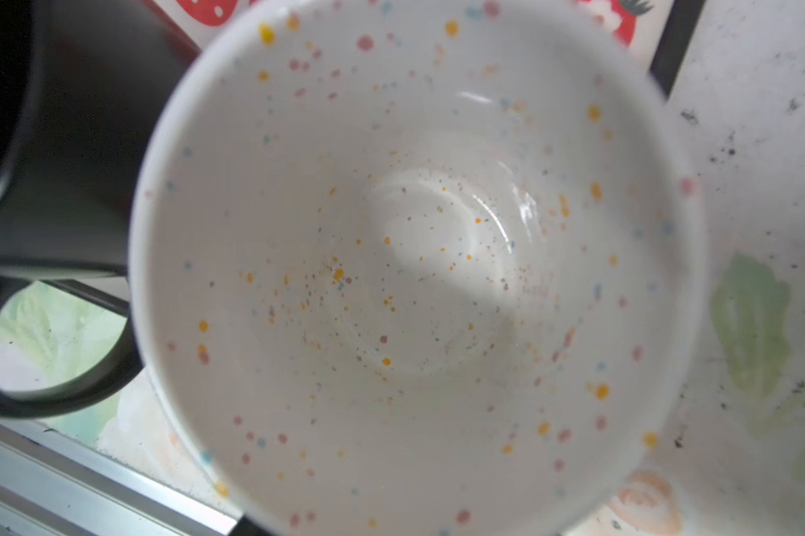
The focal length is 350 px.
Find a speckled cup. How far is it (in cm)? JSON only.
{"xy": [416, 262], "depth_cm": 13.3}
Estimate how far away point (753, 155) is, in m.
0.133
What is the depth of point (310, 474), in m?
0.067
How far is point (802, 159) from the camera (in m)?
0.131
